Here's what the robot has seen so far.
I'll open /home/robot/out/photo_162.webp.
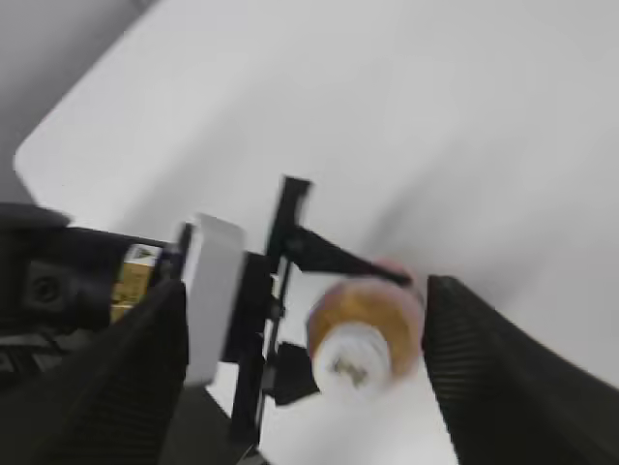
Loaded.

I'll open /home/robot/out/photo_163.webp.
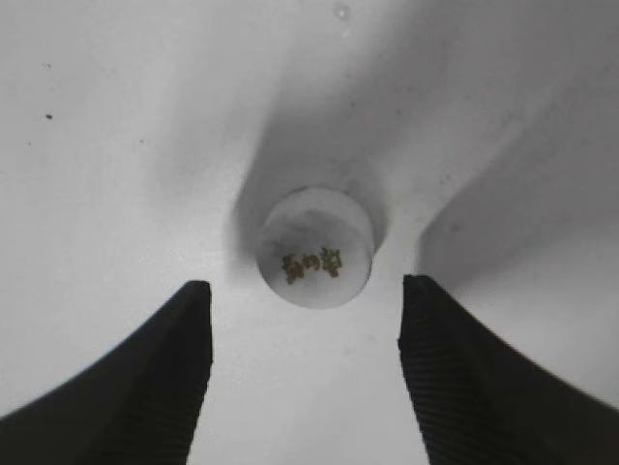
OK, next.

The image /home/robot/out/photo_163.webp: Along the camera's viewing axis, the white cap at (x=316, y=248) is 0.106 m out.
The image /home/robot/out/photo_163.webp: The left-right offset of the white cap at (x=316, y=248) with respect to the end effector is 0.002 m right.
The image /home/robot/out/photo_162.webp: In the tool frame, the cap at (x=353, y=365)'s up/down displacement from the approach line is 0.065 m down.
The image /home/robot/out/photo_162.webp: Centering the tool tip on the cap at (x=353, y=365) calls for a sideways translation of 0.020 m right.
